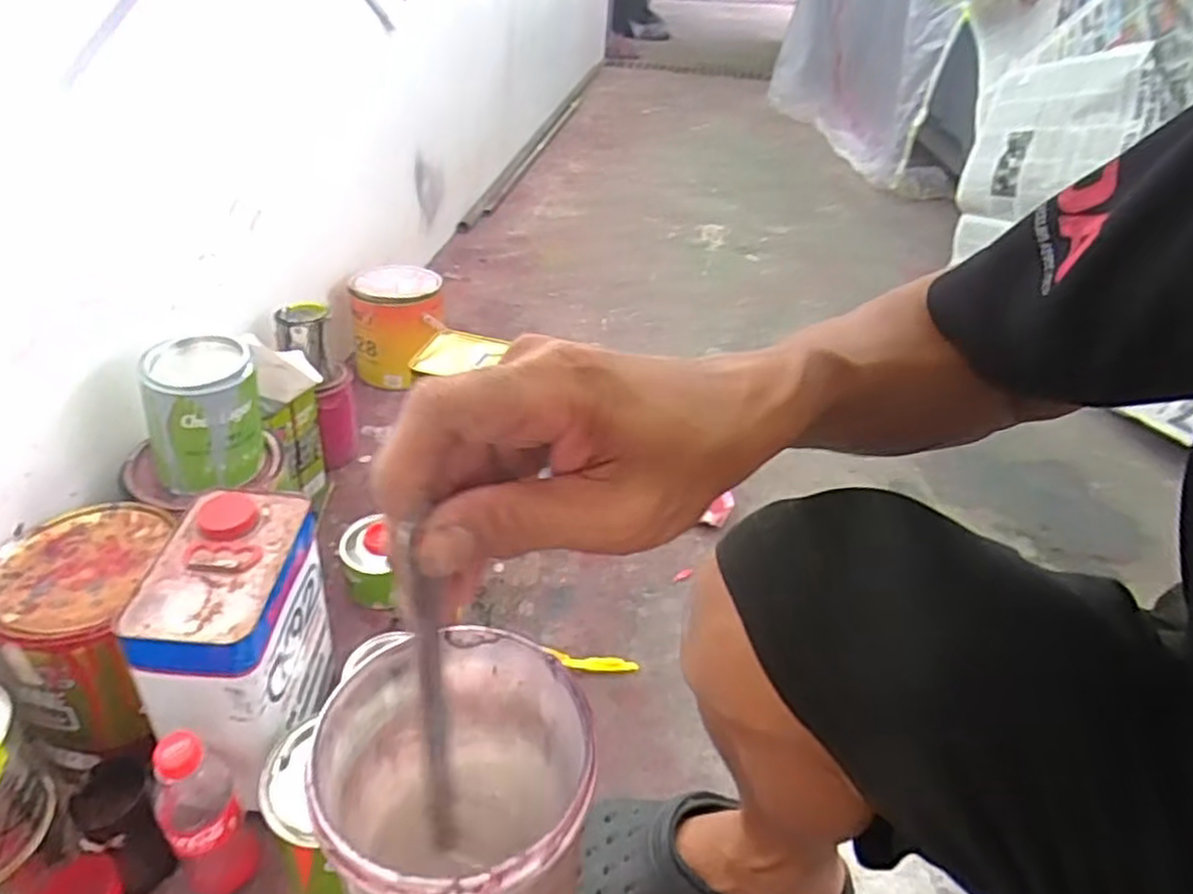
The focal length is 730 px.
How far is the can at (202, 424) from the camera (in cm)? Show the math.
Endpoints: (201, 334), (201, 494)
True size ≈ 16.6 cm
Apparent size = 494 − 334 = 160 px
Depth = focal length × true size / apparent size = 730 × 16.6 / 160 = 75.7 cm
